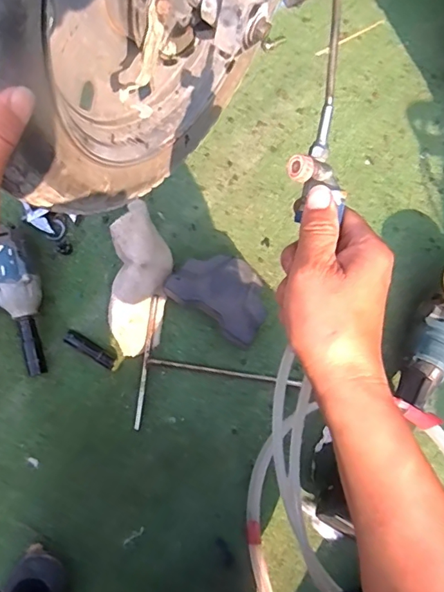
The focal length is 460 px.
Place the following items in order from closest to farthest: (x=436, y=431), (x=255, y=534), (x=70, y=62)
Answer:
1. (x=70, y=62)
2. (x=436, y=431)
3. (x=255, y=534)

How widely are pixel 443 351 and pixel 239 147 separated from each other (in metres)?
0.411

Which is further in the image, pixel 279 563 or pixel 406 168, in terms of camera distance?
pixel 406 168

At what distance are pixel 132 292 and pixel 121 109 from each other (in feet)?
0.772

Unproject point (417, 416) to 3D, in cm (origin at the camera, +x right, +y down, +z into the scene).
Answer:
(23.4, 14.4, 55.6)

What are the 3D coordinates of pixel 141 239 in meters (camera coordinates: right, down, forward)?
(-0.104, -0.073, 0.603)

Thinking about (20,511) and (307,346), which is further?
(20,511)

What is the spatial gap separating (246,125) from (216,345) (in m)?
0.342

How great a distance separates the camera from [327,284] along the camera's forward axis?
296mm

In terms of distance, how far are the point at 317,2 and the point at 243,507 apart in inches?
30.17

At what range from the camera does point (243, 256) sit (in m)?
0.681

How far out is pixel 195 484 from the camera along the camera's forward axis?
62.4 cm

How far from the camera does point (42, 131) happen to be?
0.329 metres

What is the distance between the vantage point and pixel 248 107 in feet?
2.380

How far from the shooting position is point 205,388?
0.641 meters

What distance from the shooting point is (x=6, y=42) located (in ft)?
0.853

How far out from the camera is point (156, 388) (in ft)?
2.085

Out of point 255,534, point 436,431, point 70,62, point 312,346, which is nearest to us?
point 312,346

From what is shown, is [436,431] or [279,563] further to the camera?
[279,563]

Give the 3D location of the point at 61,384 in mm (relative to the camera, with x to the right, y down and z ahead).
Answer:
(-223, 123, 647)

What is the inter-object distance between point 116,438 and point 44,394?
0.118 metres

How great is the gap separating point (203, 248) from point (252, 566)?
16.95 inches

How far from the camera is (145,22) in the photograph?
1.182 feet
